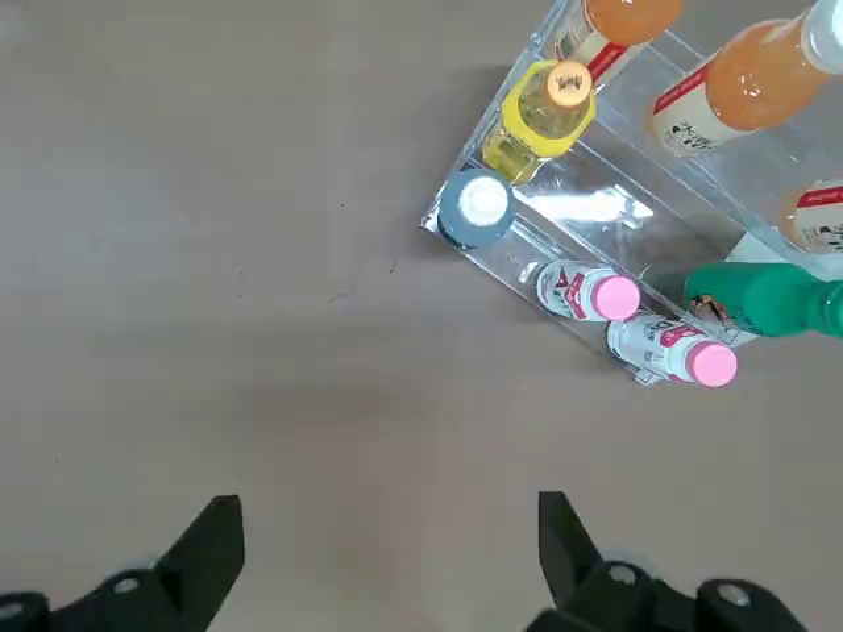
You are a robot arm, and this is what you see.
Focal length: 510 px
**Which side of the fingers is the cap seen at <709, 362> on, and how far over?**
263mm to the right

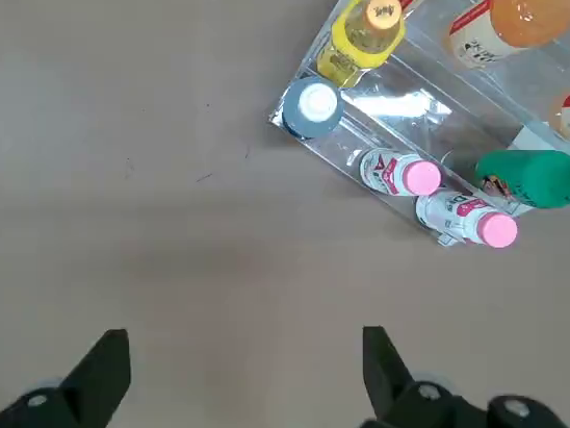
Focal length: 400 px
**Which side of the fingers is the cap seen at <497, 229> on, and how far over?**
265mm to the right

